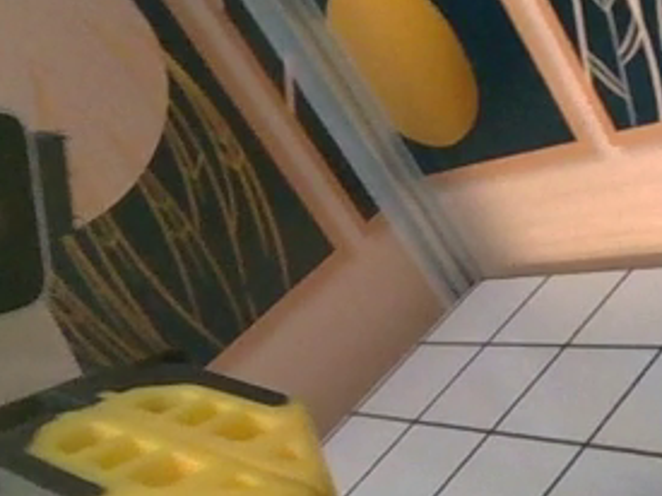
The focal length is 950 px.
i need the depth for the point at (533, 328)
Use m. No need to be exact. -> 0.81 meters.
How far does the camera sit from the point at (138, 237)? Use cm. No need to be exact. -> 86 centimeters.
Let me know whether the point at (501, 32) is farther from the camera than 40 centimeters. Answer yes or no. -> Yes.
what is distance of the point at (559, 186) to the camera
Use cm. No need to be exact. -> 83 centimeters.
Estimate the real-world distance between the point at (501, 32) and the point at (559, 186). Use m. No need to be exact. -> 0.14 meters.
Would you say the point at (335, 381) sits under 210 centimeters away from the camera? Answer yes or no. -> Yes.
